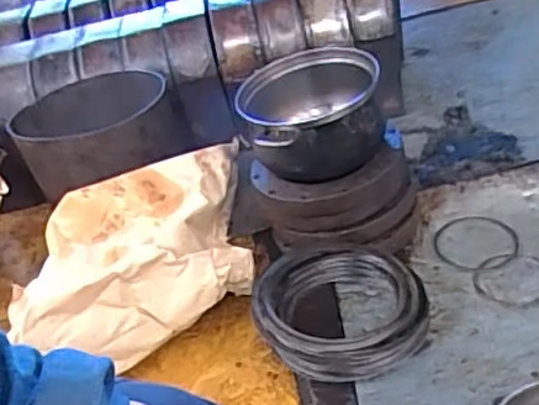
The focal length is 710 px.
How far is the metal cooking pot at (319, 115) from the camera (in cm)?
107.9
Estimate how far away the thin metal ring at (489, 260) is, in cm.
108.2
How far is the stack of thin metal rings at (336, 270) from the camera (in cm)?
94.7
